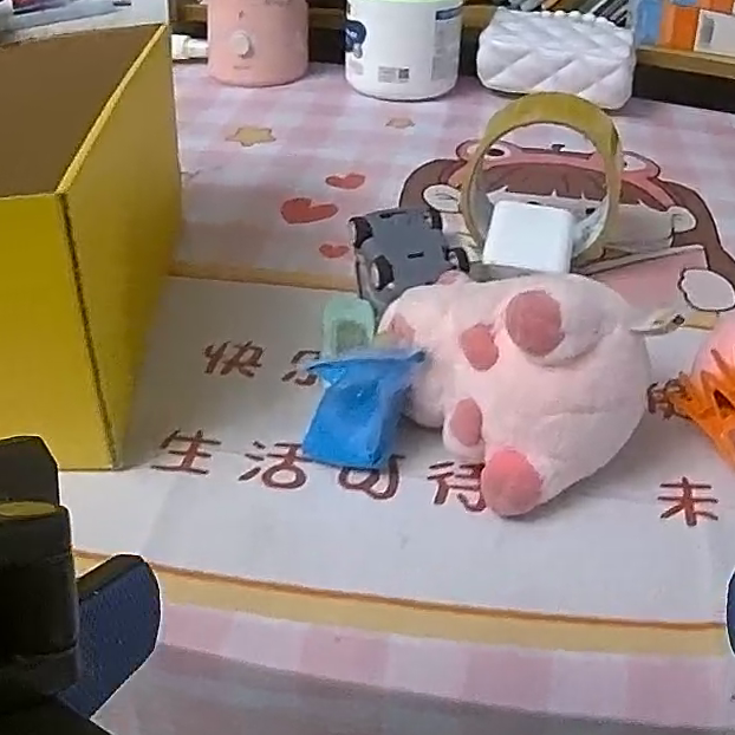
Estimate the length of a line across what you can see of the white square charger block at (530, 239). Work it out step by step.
Actual span ≈ 4.3 cm
Edge pixels: (487, 234), (573, 245)
Span in the image = √((573 - 487)² + (245 - 234)²) = 87 px
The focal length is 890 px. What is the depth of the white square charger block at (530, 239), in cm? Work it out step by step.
Distance = focal length · actual span / span in the image = 890 · 4.3 / 87 = 44.0 cm
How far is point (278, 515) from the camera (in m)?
0.32
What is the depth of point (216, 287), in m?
0.44
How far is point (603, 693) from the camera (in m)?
0.26
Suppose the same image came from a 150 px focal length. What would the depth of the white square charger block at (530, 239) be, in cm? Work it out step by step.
Distance = focal length · actual span / span in the image = 150 · 4.3 / 87 = 7.4 cm
